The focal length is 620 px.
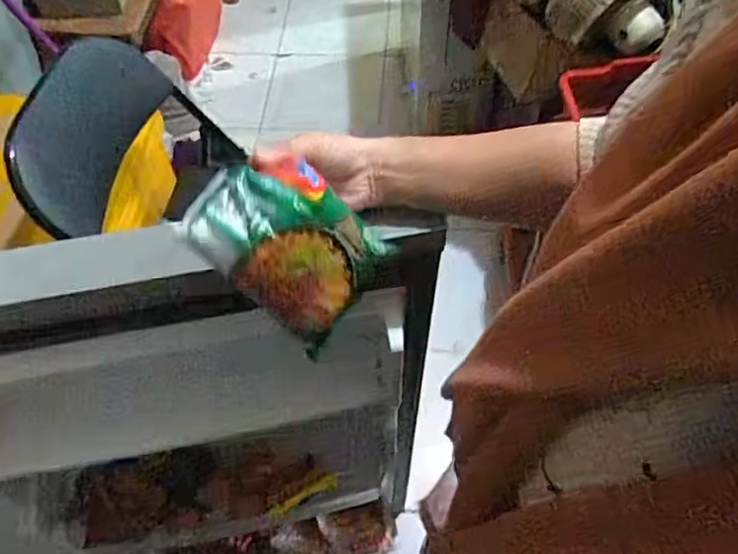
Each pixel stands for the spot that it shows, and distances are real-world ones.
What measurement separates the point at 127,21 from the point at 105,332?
1514 mm

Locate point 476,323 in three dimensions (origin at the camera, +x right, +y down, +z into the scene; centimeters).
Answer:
(28.3, 12.4, 162.5)

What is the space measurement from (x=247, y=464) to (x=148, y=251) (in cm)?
39.1

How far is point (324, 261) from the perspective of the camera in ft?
1.357

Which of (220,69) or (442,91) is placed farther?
(220,69)

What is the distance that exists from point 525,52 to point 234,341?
41.24 inches

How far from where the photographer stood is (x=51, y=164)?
1139mm

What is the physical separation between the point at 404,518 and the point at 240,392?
88.1 cm

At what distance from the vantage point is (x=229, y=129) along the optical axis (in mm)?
2214

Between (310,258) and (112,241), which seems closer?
(310,258)

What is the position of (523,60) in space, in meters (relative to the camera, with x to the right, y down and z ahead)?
(0.334, -0.467, 1.331)

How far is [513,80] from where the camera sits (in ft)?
4.582

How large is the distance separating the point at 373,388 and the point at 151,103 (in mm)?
882

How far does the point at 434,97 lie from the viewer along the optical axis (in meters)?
1.715

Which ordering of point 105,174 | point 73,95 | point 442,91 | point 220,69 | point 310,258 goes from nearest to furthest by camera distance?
point 310,258 → point 73,95 → point 105,174 → point 442,91 → point 220,69

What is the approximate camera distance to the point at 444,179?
18.47 inches

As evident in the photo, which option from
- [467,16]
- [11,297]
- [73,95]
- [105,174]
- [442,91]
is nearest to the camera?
[11,297]

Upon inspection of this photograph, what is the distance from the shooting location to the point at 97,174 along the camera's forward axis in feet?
3.965

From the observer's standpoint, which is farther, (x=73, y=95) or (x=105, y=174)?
(x=105, y=174)

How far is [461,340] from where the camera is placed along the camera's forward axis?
1616mm

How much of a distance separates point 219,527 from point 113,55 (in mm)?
844

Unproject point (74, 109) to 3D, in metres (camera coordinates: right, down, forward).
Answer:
(-0.527, -0.300, 1.102)

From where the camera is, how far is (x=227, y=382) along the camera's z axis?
54.6cm
